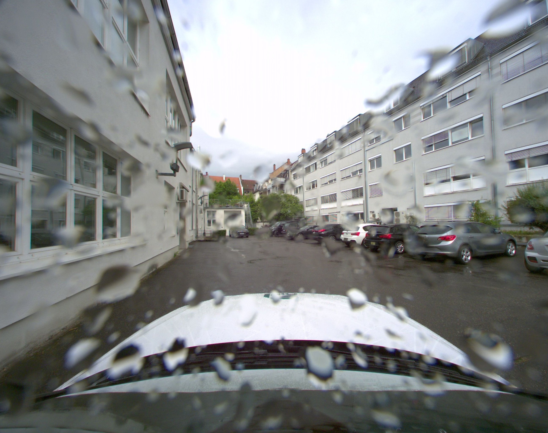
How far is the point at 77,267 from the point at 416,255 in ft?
34.1

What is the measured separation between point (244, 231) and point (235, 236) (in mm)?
1147

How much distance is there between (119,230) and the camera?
5.72 metres

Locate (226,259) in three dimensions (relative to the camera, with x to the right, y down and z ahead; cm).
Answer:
(-218, 187, 877)

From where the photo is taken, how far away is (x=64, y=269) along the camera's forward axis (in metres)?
2.84

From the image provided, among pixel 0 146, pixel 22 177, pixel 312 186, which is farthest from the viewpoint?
pixel 312 186

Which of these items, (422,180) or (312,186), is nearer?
(422,180)

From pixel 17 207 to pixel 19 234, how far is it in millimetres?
337

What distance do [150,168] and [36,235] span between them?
3.77m

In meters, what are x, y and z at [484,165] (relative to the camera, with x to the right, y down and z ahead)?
(14.72, -3.50, 14.61)

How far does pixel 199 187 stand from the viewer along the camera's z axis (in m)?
24.1

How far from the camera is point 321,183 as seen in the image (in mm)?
34079

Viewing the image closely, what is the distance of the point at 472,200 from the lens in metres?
15.2

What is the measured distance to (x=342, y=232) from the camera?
13.3 meters

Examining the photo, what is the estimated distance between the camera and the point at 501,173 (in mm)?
13747

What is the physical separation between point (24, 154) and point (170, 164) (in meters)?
4.06

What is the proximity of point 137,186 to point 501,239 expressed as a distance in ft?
42.5

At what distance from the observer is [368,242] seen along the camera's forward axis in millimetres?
10280

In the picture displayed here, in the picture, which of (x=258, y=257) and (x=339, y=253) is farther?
(x=339, y=253)

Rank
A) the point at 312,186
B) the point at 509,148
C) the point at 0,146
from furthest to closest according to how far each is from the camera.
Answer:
the point at 312,186
the point at 509,148
the point at 0,146

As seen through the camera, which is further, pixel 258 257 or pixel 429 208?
pixel 429 208

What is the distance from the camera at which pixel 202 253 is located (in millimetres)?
10356

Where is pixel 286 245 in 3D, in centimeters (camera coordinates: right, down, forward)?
(57, 206, 1394)
